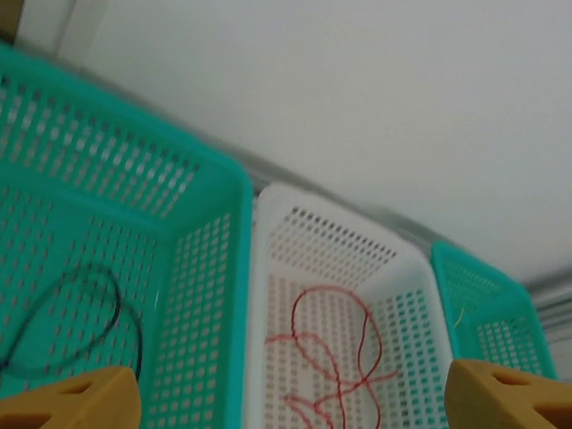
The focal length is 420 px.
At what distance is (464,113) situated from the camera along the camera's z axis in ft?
1.69

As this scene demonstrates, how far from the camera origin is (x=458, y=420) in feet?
0.29

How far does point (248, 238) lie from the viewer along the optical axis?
0.37 m

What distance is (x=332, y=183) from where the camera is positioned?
623 mm

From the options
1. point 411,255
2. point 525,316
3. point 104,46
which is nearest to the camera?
point 104,46

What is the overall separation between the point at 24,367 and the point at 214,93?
333 mm

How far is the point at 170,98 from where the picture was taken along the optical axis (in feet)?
1.63

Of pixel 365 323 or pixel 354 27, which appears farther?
pixel 365 323

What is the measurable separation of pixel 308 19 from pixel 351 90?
0.328ft

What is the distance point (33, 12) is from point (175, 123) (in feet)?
0.59

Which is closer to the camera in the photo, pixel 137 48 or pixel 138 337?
pixel 138 337

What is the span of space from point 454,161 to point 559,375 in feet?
1.74

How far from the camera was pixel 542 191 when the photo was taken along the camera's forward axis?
2.105ft

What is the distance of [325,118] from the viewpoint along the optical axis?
52.3 cm

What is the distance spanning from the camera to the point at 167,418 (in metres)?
0.32

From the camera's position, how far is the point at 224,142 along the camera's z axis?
55.8 cm

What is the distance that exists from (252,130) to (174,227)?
174 mm

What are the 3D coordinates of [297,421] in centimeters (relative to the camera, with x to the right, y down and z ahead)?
(1.2, 21.2, 42.6)

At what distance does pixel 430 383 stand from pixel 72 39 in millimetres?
533

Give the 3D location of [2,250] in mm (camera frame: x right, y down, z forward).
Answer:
(-226, 29, 333)

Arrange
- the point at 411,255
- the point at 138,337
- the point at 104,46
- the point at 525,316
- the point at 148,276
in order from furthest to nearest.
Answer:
1. the point at 525,316
2. the point at 411,255
3. the point at 104,46
4. the point at 148,276
5. the point at 138,337

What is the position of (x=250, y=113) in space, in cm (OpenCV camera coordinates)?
(-4.3, -12.2, 51.7)

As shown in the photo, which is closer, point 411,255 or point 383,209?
point 411,255
